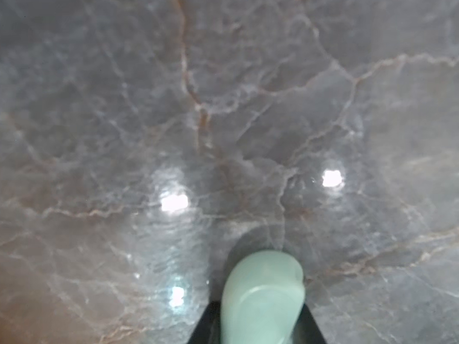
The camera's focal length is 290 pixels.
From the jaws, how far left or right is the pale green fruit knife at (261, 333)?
Right by 0.2 centimetres.
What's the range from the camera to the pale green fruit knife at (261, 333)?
~8.5 centimetres.
